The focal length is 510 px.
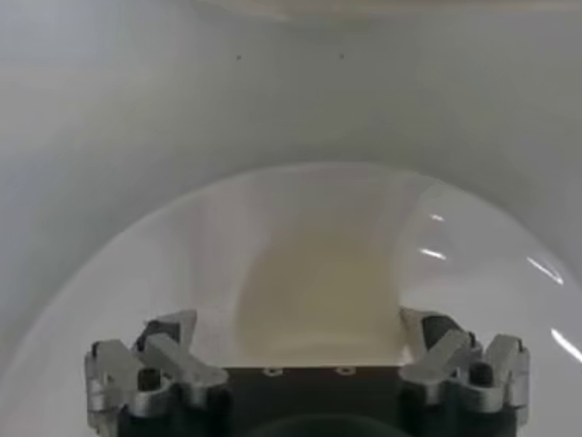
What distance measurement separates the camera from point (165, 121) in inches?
9.26

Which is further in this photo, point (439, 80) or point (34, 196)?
point (439, 80)

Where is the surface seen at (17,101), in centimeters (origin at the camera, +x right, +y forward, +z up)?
(-12.5, 22.4, 5.4)

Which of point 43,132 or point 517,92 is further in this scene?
point 517,92

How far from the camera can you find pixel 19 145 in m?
0.225

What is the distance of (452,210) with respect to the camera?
0.245 m

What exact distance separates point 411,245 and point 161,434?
15.2 centimetres

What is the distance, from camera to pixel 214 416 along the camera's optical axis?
14.2 cm

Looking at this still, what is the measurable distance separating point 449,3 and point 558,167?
0.103 m

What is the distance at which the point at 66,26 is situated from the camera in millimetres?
225

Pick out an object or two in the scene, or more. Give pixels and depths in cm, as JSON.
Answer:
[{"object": "plate", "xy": [87, 327], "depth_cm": 22.2}]

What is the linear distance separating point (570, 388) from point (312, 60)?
21.7 centimetres

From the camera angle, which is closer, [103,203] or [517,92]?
[103,203]

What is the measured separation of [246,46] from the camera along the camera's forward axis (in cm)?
23.9

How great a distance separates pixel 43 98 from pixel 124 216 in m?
0.065

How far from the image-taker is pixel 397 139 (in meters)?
0.254

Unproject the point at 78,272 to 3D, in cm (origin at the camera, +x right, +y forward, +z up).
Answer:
(-9.5, 22.3, -2.4)

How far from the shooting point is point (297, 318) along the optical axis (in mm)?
260
